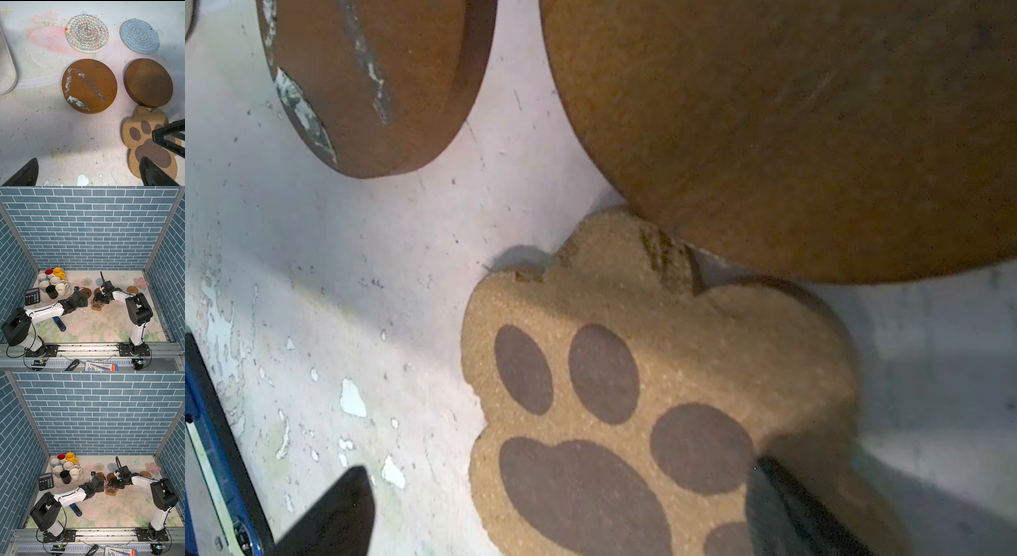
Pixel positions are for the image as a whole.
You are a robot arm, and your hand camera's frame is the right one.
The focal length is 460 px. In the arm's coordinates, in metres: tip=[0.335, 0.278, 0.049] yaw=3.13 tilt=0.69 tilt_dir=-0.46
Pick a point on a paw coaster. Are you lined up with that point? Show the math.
Paw coaster: pixel (633, 397)
Spot straight below the gripper: (619, 416)
Offset right in the image ≈ 0.003 m
Offset up in the image ≈ 0.006 m
Image right, in the arm's axes = (cos(yaw), sin(yaw)) = (cos(3.13), sin(3.13)) = (-1.000, 0.012)
Image up, in the arm's axes = (-sin(yaw), cos(yaw)) = (-0.012, -1.000)
Move = offset right × image right + offset up × image up = 0.003 × (-1.000, 0.012) + 0.006 × (-0.012, -1.000) = (-0.003, -0.006) m
Target = tip + move = (0.335, 0.278) + (-0.003, -0.006) = (0.332, 0.272) m
Length of the move = √((-0.003)² + (-0.006)²) = 0.007 m
Lined up (within 0.02 m)? 0.007 < 0.02, so yes
